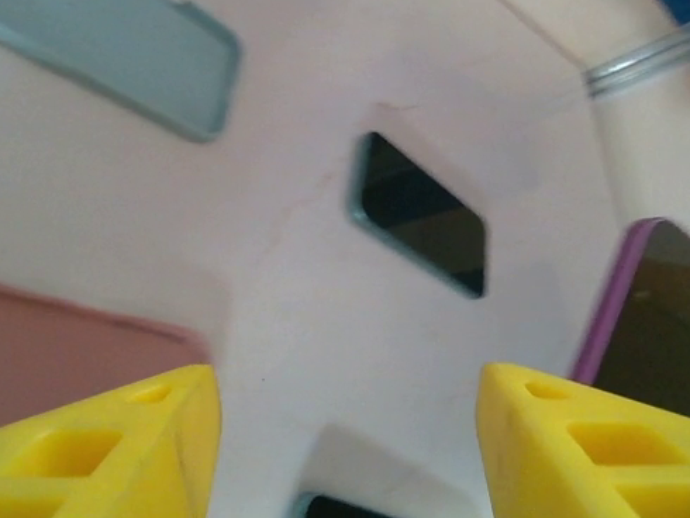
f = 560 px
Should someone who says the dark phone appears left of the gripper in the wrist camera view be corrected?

Yes

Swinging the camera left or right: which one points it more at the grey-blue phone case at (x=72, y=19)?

Left

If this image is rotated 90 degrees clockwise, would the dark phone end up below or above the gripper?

Below

